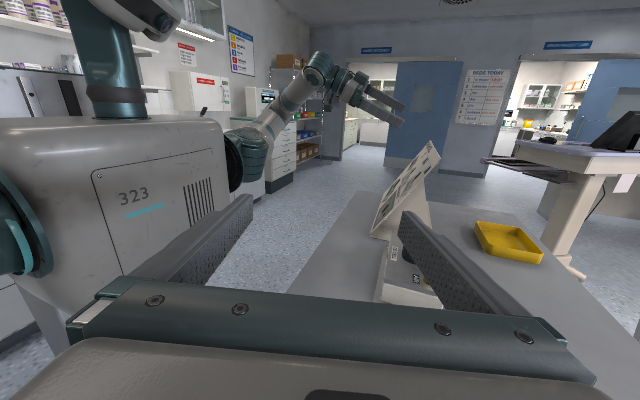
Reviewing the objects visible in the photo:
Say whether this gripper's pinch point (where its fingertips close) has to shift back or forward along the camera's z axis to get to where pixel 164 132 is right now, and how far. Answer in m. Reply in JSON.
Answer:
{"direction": "forward", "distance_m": 0.126}

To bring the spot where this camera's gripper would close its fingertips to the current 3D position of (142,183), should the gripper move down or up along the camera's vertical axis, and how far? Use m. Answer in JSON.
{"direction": "up", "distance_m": 0.035}

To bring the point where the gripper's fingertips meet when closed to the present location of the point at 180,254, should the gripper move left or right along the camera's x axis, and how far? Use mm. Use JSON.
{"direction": "left", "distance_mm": 69}

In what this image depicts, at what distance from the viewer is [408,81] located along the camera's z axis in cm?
464.1

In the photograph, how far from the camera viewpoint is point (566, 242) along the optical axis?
5.430 ft

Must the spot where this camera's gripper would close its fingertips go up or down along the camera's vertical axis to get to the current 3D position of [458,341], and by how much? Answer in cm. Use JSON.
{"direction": "down", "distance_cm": 2.5}

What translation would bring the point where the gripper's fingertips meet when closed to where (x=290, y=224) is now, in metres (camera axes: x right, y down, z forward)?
(-0.331, 0.256, 2.396)

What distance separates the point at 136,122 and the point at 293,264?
5.776ft

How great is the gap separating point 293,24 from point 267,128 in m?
4.772

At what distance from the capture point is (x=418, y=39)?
4.415 m

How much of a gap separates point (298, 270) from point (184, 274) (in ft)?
6.112

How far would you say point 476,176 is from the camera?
15.838ft

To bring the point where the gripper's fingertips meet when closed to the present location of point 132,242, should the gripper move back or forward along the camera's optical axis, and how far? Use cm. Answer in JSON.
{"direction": "forward", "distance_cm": 11.1}

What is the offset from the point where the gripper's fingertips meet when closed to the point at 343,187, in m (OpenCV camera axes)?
(0.380, -0.219, 3.677)

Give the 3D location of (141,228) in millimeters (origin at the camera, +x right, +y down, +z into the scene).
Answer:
(-245, 39, 325)

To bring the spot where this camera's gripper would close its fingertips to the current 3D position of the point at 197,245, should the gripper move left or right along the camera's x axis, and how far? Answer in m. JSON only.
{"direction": "left", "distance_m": 0.067}

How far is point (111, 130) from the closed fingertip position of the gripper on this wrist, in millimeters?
280

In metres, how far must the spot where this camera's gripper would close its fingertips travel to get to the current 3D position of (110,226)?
0.279

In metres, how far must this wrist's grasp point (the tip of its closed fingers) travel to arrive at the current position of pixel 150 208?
0.272

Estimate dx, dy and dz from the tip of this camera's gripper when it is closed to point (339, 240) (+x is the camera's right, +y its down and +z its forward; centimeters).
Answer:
(5.3, 10.9, 50.7)
